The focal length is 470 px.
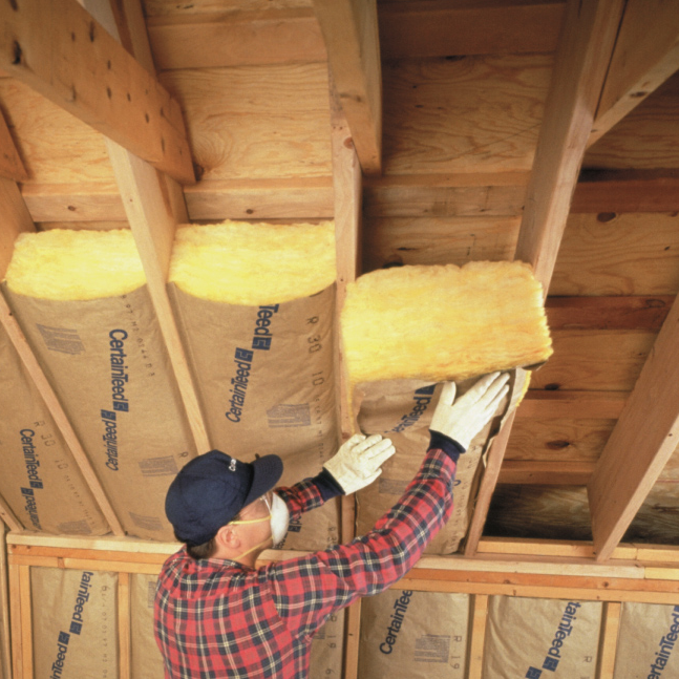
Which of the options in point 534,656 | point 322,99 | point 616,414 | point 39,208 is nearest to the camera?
point 322,99

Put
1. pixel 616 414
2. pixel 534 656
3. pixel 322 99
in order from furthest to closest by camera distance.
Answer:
pixel 534 656, pixel 616 414, pixel 322 99

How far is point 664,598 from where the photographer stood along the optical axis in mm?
2185

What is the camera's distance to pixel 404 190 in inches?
51.9

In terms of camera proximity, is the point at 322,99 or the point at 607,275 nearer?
the point at 322,99

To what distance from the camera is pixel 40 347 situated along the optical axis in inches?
64.7

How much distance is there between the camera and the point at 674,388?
4.90 ft

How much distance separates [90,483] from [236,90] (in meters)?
1.79

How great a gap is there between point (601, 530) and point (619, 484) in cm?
32

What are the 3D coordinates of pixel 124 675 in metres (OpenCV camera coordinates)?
(-1.17, 1.82, 2.51)

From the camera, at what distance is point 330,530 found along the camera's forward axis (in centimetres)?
224

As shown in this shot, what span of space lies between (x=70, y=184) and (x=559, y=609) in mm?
2704

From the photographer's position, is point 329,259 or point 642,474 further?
point 642,474

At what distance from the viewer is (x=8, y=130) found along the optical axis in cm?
137

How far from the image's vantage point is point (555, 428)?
6.51ft

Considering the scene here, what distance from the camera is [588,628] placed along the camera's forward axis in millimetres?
2270

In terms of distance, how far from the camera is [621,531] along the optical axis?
6.38 ft

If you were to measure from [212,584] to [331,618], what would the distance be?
131 cm

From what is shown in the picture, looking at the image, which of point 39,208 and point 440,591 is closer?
point 39,208

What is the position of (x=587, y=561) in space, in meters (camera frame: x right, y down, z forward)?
(1.14, 1.02, 2.19)

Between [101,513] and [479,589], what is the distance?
1.91 meters

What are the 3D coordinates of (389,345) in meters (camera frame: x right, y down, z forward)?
(0.12, 0.02, 1.15)

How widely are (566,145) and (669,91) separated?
47 centimetres
